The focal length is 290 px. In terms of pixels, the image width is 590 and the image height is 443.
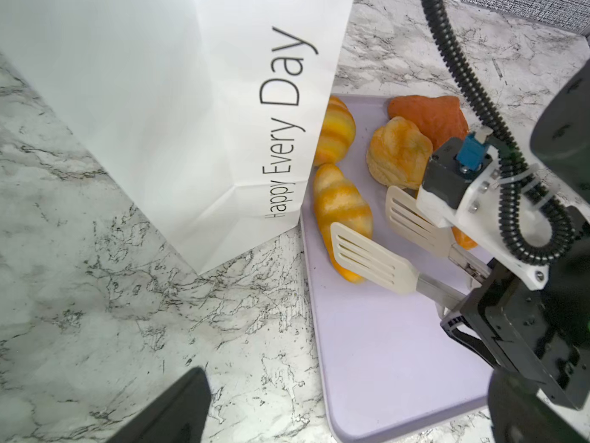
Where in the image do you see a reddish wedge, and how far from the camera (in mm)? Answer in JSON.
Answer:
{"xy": [428, 113], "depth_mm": 352}

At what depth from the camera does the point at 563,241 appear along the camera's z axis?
0.127 metres

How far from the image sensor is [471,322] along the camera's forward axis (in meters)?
0.160

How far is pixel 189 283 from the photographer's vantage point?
303 mm

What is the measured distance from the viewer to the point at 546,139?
95mm

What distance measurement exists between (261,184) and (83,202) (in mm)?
201

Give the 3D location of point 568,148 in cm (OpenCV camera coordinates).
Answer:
(9.3, -2.3, 8.2)

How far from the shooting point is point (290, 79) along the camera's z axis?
137 millimetres

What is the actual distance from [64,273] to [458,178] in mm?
338

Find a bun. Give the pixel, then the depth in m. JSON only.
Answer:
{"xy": [398, 153], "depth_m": 0.324}

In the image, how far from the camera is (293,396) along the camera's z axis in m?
0.278

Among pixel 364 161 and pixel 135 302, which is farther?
pixel 364 161

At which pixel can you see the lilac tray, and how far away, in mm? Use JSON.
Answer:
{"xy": [389, 357], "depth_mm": 291}

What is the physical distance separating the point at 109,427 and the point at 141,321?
0.251ft

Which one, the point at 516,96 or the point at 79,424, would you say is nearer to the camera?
the point at 79,424

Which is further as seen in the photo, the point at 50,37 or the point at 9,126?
the point at 9,126

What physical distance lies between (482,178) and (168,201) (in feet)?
0.579

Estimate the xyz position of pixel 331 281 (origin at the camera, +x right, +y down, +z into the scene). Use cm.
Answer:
(4.3, 6.1, 31.2)

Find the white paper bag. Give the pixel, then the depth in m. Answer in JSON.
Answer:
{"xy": [190, 91], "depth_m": 0.122}

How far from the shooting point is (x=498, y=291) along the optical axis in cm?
15.4

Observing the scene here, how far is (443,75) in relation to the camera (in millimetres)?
438
